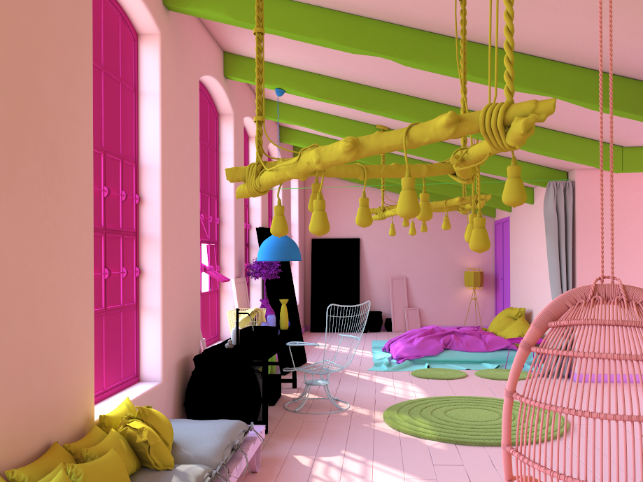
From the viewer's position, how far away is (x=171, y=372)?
533cm

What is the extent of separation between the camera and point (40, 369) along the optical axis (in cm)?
328

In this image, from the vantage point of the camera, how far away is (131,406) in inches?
165

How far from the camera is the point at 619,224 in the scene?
8.43 meters

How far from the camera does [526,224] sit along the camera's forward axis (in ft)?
37.3

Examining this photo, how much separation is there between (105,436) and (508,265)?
1077 centimetres

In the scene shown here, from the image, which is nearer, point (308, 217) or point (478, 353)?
point (478, 353)

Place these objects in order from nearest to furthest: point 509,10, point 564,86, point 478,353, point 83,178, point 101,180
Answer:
point 509,10 < point 83,178 < point 101,180 < point 564,86 < point 478,353

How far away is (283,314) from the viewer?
7856 mm

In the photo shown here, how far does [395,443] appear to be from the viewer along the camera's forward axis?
5.70 metres

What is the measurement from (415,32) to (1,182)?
11.1 feet

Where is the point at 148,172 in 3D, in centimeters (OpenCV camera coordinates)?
(-143, -57, 517)

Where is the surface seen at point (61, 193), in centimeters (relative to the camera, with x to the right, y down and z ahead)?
(-147, -27, 353)

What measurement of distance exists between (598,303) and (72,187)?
2888mm

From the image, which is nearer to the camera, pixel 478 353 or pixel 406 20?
pixel 406 20

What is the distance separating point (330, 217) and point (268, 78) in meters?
7.80

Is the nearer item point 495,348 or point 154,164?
point 154,164

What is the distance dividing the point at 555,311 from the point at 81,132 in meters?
2.88

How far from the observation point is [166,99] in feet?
17.4

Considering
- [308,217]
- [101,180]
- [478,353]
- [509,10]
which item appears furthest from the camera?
[308,217]

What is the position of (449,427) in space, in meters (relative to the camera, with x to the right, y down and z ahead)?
(1.25, 1.83, 6.01)

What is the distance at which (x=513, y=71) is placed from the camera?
2451 millimetres

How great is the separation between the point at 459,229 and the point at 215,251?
8286mm
